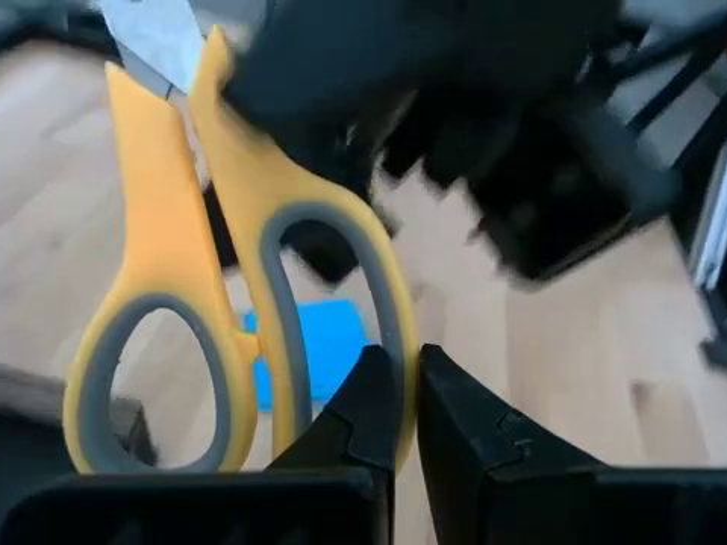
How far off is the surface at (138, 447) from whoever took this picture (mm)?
242 mm
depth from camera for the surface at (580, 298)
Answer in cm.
41.9 cm
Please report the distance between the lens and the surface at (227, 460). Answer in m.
0.101 m
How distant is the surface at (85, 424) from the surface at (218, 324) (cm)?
3.4 cm
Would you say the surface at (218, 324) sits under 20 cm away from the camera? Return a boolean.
true
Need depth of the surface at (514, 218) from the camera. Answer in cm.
16.7 cm
